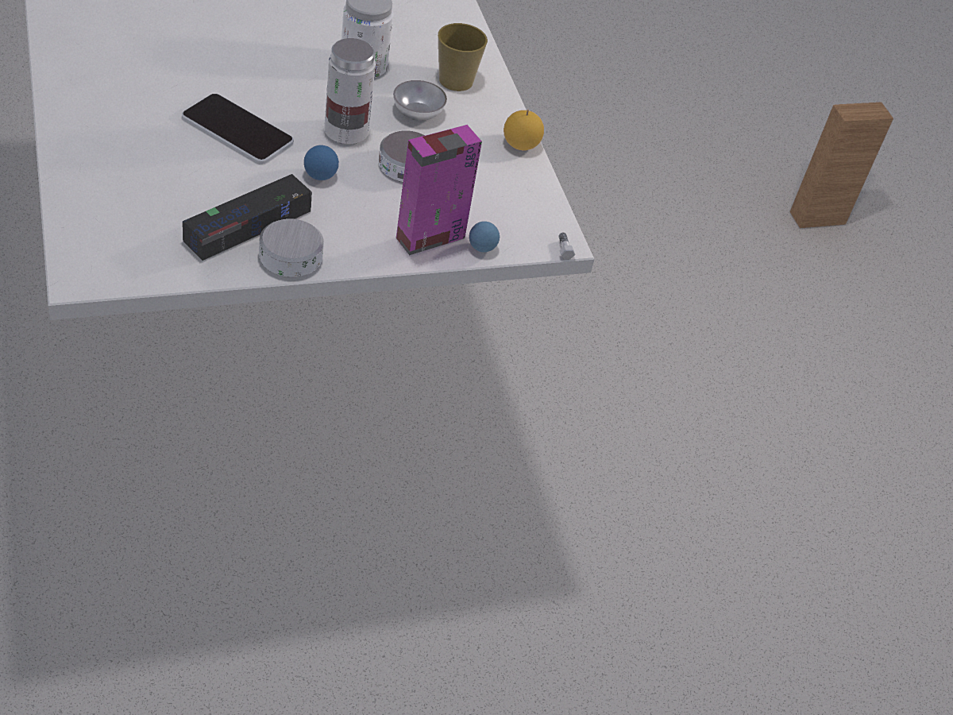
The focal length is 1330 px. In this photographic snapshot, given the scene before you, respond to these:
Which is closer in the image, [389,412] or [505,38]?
[389,412]

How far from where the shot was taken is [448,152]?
1.73 m

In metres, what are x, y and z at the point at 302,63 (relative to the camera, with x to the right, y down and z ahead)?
(-0.273, -0.463, 2.099)

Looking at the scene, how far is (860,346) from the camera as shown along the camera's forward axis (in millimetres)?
2920

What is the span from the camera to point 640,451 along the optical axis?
2.63m

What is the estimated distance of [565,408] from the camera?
267.7 cm

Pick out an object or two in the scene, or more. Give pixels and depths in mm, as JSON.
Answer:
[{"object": "bolt", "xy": [565, 247], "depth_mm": 1860}, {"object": "ball", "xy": [321, 162], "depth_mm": 1876}]

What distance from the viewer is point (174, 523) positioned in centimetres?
236.3

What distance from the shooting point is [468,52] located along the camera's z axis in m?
2.04

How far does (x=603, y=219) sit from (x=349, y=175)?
1.26 meters

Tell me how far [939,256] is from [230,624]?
1.91 metres

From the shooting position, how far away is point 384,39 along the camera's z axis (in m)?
2.05

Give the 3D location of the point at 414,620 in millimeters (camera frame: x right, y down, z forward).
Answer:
(-107, 453, 2296)

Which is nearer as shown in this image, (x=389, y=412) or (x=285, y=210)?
(x=285, y=210)

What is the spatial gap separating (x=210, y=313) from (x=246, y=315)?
74mm

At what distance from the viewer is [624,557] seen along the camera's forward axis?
2.45 m

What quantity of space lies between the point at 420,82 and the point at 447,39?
94 mm

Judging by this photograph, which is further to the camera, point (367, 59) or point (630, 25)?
point (630, 25)
